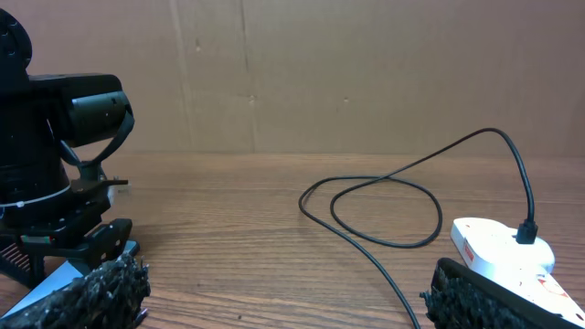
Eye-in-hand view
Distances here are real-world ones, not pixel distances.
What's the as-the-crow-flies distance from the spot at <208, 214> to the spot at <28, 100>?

25.8 cm

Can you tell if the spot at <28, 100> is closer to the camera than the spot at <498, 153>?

yep

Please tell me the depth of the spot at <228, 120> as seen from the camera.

62.7 cm

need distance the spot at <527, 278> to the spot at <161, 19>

66.3 cm

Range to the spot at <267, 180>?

53.1 cm

